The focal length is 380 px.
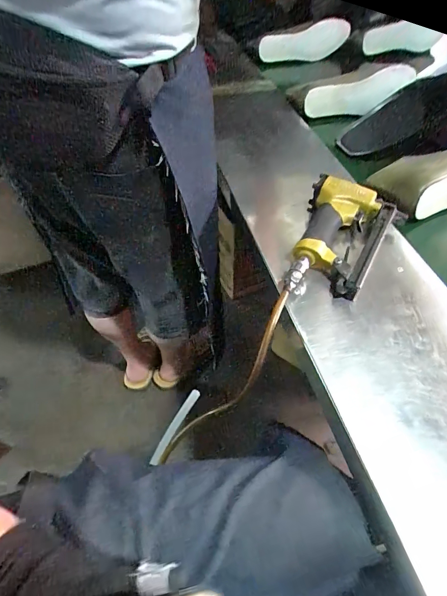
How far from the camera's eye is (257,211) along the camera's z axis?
1077 mm

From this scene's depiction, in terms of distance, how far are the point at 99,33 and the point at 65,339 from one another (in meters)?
0.952

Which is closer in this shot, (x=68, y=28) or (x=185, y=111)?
(x=68, y=28)

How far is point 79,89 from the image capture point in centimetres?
49.4

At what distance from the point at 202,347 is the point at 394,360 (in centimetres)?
73.5

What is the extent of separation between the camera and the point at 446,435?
1.268 feet

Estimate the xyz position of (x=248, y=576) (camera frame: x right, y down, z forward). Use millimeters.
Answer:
(22, 247, 334)

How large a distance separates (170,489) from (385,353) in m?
0.285

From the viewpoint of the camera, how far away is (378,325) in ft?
1.538

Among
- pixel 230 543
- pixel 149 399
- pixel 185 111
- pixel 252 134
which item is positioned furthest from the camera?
pixel 149 399

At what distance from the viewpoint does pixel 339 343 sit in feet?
1.496

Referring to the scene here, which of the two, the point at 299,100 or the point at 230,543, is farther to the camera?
the point at 299,100

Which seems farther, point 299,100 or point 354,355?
point 299,100

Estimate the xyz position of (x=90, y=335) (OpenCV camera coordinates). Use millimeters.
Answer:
(-414, 117, 1170)

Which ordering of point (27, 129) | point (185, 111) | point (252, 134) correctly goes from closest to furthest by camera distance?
point (185, 111)
point (27, 129)
point (252, 134)

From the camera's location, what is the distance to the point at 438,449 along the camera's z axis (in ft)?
1.246

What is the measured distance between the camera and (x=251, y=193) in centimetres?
104.2

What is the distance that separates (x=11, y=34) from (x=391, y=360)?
609 millimetres

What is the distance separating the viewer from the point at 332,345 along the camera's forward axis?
0.454 m

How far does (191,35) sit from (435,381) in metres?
0.510

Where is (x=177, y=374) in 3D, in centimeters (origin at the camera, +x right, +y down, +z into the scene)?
(-14.2, 23.3, 115.4)

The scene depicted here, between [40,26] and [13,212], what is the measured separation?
0.778m

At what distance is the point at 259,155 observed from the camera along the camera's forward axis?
37.83 inches
